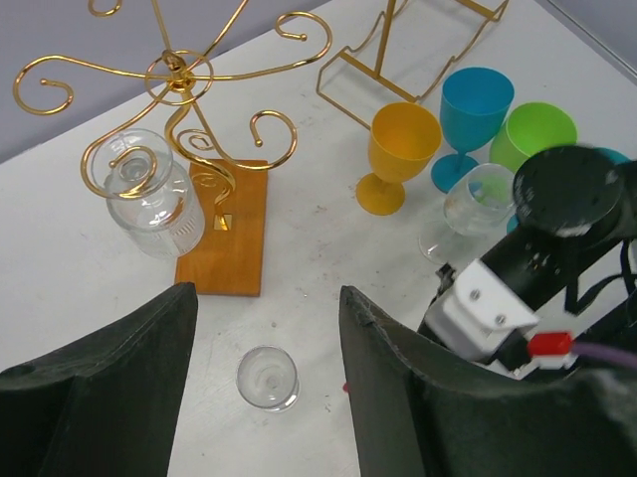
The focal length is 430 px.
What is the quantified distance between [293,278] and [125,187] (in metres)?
0.36

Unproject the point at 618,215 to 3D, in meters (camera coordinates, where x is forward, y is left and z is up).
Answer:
(0.277, -0.182, 0.014)

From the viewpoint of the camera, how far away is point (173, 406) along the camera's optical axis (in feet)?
0.38

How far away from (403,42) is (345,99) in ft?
0.55

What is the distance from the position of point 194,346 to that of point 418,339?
1.748 feet

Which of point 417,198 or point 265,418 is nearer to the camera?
point 265,418

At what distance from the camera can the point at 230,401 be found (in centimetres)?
55.4

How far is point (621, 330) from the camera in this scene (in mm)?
622

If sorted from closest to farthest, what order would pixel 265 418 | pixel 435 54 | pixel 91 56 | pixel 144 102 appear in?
pixel 265 418
pixel 91 56
pixel 144 102
pixel 435 54

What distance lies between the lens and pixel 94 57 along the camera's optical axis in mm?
623

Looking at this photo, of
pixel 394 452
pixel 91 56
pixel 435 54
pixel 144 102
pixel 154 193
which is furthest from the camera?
pixel 435 54

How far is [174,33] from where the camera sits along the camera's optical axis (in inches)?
26.80

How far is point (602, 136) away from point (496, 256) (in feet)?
1.80

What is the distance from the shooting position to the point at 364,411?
102 mm

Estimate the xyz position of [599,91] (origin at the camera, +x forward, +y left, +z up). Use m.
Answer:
(0.770, -0.475, 0.249)

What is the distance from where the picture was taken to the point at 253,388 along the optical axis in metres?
0.36

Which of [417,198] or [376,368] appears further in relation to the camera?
[417,198]

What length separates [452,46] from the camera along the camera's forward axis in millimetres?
793

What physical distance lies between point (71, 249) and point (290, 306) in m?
0.34

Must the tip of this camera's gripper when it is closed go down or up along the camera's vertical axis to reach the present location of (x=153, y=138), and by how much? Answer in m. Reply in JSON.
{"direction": "up", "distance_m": 0.089}

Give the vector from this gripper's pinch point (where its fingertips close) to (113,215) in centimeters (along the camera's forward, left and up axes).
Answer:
(16.1, 13.5, 3.6)

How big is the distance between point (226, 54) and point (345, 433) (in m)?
0.65

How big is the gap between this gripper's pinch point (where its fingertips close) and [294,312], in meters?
0.46

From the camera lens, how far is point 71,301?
1.925 ft

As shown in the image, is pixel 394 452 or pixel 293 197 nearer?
pixel 394 452

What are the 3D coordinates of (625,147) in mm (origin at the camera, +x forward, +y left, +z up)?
(731, -491, 146)

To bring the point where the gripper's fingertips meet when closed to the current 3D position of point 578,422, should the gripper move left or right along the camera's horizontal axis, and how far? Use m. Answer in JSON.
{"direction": "right", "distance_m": 0.039}
